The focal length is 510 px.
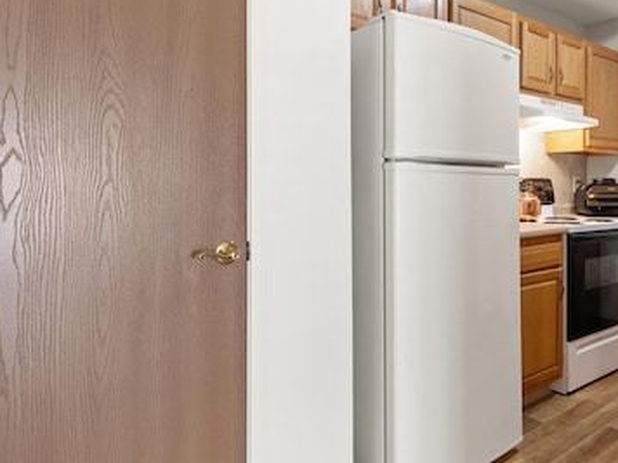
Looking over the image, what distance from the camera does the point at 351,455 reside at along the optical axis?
5.97 feet

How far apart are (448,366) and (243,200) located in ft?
3.24

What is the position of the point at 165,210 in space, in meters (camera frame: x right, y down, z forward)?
(-0.37, -0.06, 1.43)

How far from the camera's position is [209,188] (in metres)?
1.49

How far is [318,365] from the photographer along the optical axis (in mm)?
1731

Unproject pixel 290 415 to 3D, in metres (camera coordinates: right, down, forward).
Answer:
(-0.04, 0.58, 1.69)

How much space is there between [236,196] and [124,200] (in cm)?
30

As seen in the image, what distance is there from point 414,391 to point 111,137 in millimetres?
1263

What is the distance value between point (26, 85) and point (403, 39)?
1116 millimetres

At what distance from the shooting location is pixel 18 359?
1292 millimetres

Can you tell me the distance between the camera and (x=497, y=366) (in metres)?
2.04

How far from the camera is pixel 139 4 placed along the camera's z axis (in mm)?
1365

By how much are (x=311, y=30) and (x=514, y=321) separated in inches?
56.8

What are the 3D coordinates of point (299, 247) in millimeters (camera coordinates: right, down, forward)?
(-20, 46, 1663)

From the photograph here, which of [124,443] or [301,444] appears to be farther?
[301,444]

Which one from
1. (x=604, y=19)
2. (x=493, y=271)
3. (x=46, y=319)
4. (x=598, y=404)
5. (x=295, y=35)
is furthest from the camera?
(x=604, y=19)

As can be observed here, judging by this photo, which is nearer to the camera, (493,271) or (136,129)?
(136,129)

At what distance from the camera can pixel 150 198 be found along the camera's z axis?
1413 mm

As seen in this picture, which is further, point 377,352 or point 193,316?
point 377,352

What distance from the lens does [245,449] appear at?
161 centimetres

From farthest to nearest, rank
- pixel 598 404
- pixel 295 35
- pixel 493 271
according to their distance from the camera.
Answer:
pixel 598 404 > pixel 493 271 > pixel 295 35

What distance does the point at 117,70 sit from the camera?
135cm

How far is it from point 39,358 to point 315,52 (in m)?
1.14
